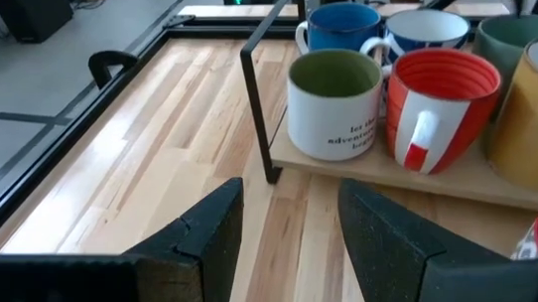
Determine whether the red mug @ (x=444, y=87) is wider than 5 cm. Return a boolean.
true
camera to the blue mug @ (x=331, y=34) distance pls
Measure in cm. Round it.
approximately 36 cm
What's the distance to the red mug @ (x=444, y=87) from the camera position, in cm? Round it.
approximately 31 cm
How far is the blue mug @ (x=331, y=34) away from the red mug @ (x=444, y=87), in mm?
approximately 132 mm
